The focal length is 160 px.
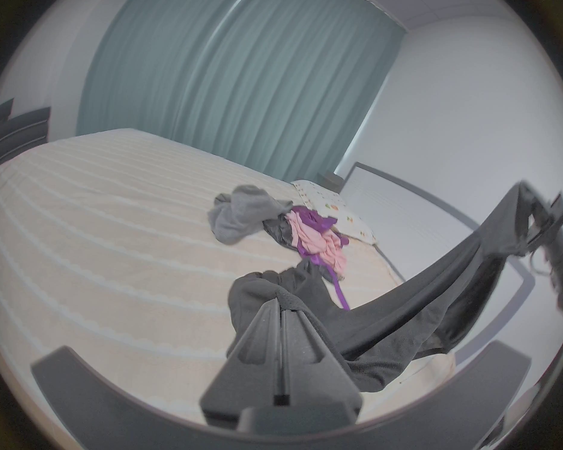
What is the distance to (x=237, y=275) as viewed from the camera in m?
0.315

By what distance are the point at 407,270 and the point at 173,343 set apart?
93.5 cm

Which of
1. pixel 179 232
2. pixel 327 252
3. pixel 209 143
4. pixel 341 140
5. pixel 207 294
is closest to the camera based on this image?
pixel 207 294

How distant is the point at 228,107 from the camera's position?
3.823 ft

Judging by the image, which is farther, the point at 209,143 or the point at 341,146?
the point at 341,146

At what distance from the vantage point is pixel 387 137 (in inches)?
40.04

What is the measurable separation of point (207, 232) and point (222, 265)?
0.108 metres

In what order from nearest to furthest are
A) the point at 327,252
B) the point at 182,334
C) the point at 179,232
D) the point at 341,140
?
1. the point at 182,334
2. the point at 179,232
3. the point at 327,252
4. the point at 341,140

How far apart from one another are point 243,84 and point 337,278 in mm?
1637

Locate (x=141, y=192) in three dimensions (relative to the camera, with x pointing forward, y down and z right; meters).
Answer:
(0.358, -0.095, -0.415)

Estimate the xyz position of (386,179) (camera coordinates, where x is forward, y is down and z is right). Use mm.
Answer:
(930, -314, 732)

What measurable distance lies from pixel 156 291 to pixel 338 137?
1.837 meters

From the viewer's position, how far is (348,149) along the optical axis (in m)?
1.509

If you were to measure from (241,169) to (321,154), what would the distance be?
956 mm

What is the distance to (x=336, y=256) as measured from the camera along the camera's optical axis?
1.646 ft

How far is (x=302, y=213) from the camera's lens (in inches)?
21.01

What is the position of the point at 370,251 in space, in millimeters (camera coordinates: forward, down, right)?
(794, 149, 497)

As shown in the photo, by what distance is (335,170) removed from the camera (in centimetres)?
166.7

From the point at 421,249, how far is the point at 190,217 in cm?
98.4

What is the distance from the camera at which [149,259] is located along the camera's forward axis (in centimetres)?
23.5

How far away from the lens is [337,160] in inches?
63.78

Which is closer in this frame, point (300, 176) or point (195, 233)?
point (195, 233)

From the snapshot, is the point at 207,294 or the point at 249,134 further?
the point at 249,134
